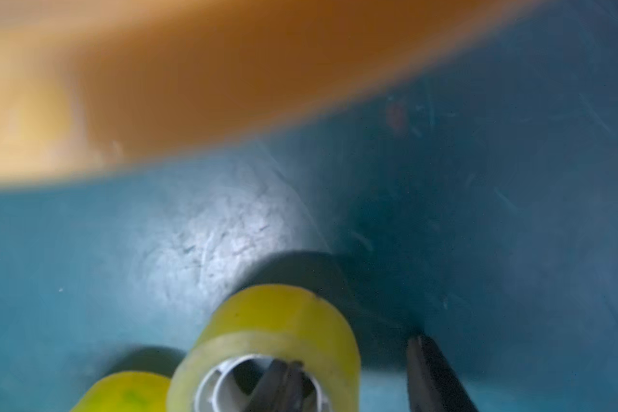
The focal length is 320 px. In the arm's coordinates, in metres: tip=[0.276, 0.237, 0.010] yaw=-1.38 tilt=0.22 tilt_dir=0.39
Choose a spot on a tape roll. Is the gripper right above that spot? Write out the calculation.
Tape roll: pixel (275, 321)
Spot straight below the gripper: (347, 373)
Offset right in the image ≈ -0.015 m
Offset up in the image ≈ 0.025 m
Image right, in the arm's axes = (cos(yaw), sin(yaw)) = (cos(-1.38), sin(-1.38)) = (0.190, -0.982)
Image up, in the arm's axes = (-sin(yaw), cos(yaw)) = (0.982, 0.190)
Move = offset right · image right + offset up · image up = -0.015 · (0.190, -0.982) + 0.025 · (0.982, 0.190) = (0.022, 0.019) m
New position = tip + move = (0.276, 0.237) + (0.022, 0.019) = (0.298, 0.256) m
Distance to move = √(0.022² + 0.019²) = 0.029 m
Lined up (within 0.02 m)? 0.029 ≥ 0.02, so no
